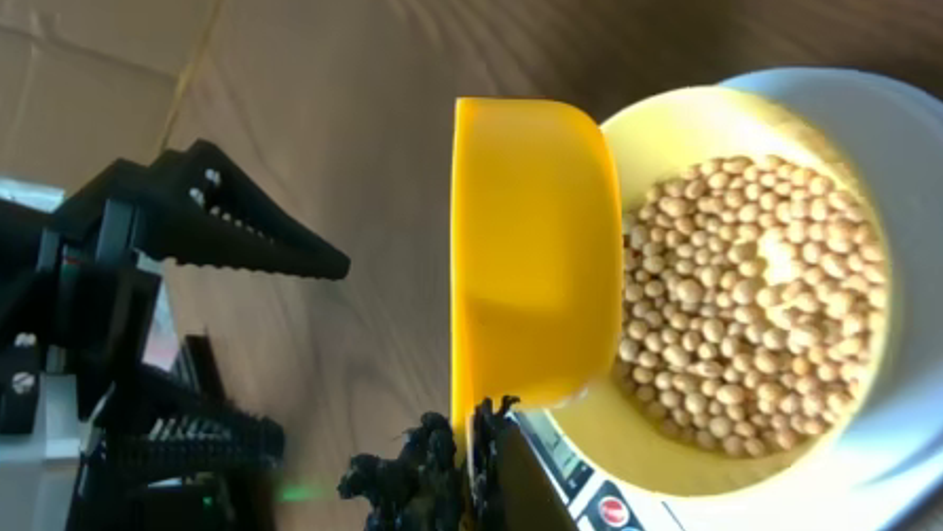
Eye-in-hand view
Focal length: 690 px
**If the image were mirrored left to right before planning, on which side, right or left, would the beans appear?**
left

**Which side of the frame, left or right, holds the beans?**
right

